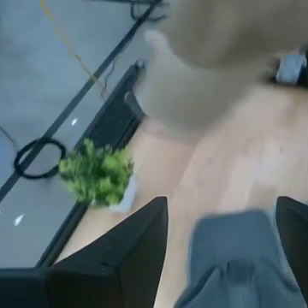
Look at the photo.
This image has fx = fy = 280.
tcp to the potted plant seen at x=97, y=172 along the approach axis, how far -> about 0.316 meters
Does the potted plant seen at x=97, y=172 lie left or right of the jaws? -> left
